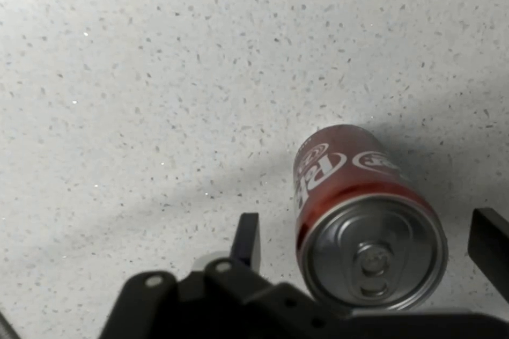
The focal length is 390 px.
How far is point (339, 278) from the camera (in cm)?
14.7
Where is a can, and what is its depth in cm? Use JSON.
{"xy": [370, 236], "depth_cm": 14.1}
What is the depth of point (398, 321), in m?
0.091
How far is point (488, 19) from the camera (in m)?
0.211
